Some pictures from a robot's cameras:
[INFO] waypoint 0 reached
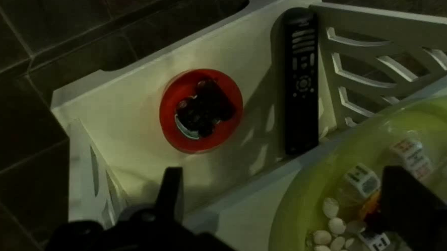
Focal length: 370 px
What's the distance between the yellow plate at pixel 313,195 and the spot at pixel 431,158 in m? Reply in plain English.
distance from the yellow plate at pixel 313,195 to the spot at pixel 431,158 is roughly 0.090 m
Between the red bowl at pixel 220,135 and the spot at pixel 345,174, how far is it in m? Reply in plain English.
A string stretched from the spot at pixel 345,174 to the red bowl at pixel 220,135 would measure 0.281 m.
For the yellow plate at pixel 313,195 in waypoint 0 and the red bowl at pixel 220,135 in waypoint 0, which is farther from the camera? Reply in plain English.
Ranking the yellow plate at pixel 313,195 in waypoint 0 and the red bowl at pixel 220,135 in waypoint 0 by depth, the farther comes out as the red bowl.
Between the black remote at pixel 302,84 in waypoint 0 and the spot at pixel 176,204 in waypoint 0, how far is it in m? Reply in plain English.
From the spot at pixel 176,204 in waypoint 0 to the black remote at pixel 302,84 in waypoint 0 it is 0.458 m.
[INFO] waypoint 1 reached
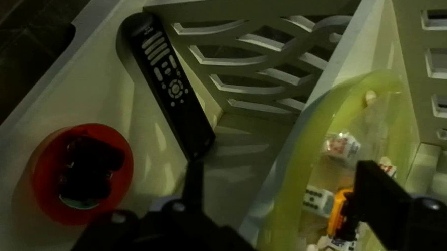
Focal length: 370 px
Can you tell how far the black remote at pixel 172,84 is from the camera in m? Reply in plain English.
Along the camera's viewing axis, the black remote at pixel 172,84 is 0.494 m out.
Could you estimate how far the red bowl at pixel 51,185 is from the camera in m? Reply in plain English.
The depth at the red bowl at pixel 51,185 is 0.394 m.
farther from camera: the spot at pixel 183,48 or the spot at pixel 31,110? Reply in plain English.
Of the spot at pixel 183,48 and the spot at pixel 31,110, the more distant from the viewpoint is the spot at pixel 183,48.
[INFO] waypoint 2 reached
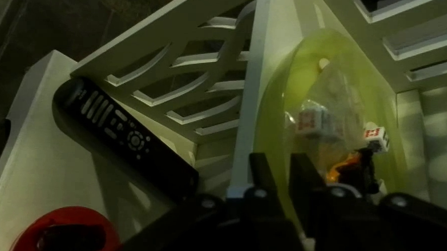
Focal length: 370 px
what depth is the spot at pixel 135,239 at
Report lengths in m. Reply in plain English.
The estimated depth of the spot at pixel 135,239 from the camera is 0.100 m.
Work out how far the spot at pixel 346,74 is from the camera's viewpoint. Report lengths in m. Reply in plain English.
The spot at pixel 346,74 has a depth from the camera of 0.238 m.
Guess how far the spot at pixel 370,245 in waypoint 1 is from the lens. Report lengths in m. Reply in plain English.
The distance between the lens and the spot at pixel 370,245 in waypoint 1 is 0.280 m.
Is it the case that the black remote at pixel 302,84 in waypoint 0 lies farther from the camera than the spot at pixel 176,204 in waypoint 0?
yep
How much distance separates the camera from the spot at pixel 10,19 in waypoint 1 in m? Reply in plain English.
Relative to the camera, the spot at pixel 10,19 in waypoint 1 sits at a depth of 0.520 m.
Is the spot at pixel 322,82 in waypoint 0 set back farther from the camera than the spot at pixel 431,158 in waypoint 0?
yep
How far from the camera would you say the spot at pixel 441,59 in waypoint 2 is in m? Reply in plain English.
The camera is separated from the spot at pixel 441,59 in waypoint 2 by 0.337 m.
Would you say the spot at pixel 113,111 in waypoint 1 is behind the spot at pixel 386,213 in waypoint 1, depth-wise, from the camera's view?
yep
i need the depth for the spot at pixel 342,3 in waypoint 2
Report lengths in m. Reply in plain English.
In camera coordinates, the spot at pixel 342,3 in waypoint 2 has a depth of 0.292 m.
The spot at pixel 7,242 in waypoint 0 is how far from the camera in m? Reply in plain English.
The camera sees the spot at pixel 7,242 in waypoint 0 at a depth of 0.652 m.
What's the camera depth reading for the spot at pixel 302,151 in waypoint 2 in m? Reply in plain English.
The estimated depth of the spot at pixel 302,151 in waypoint 2 from the camera is 0.196 m.
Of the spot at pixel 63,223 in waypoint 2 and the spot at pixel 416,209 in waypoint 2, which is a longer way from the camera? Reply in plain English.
Looking at the spot at pixel 63,223 in waypoint 2 and the spot at pixel 416,209 in waypoint 2, the one further back is the spot at pixel 63,223 in waypoint 2.
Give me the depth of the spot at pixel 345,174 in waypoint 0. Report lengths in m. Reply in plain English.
The z-distance from the camera to the spot at pixel 345,174 in waypoint 0 is 0.252 m.
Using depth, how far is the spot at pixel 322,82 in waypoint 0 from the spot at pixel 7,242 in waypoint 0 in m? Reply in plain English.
The estimated distance from the spot at pixel 7,242 in waypoint 0 to the spot at pixel 322,82 in waypoint 0 is 0.616 m.
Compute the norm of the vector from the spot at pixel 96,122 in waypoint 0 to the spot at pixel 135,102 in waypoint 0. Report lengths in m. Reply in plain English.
distance from the spot at pixel 96,122 in waypoint 0 to the spot at pixel 135,102 in waypoint 0 is roughly 0.061 m
